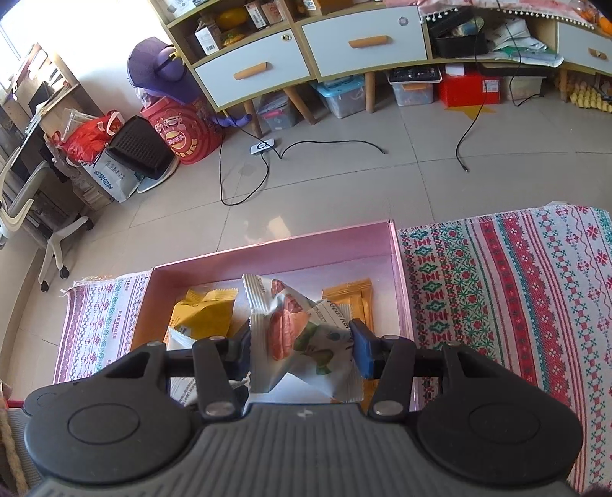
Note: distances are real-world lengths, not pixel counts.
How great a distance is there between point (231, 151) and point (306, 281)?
3.318 ft

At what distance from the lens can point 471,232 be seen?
23.0cm

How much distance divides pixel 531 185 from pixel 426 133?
0.38 metres

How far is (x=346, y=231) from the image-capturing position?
22.4cm

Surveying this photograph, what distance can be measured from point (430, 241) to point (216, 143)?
1.16 meters

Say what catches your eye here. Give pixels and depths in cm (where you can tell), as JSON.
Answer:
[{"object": "purple hat", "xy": [161, 69], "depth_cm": 78.5}, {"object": "snack bar", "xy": [356, 298], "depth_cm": 22.3}, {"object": "red box", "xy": [469, 90], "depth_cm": 74.2}, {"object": "patterned woven cloth", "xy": [516, 291], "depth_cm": 18.7}, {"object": "office chair", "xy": [29, 189]}, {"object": "red snack bucket", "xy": [184, 134], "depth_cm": 105.7}]

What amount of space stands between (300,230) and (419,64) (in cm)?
68.5

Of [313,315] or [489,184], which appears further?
[489,184]

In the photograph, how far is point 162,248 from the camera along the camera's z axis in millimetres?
940

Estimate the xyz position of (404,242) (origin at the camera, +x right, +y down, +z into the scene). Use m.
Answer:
(0.093, -0.016, 0.250)

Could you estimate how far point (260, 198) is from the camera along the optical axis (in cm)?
87.5

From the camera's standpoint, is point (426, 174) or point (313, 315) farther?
point (426, 174)

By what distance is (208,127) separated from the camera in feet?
3.62

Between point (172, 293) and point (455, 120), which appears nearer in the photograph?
point (172, 293)

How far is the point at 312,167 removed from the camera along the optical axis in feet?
2.87

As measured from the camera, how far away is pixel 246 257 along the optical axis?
25.8 centimetres

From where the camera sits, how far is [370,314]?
0.22 meters

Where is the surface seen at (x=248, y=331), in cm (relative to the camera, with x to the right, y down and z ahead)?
(-2.4, 3.1, 11.9)
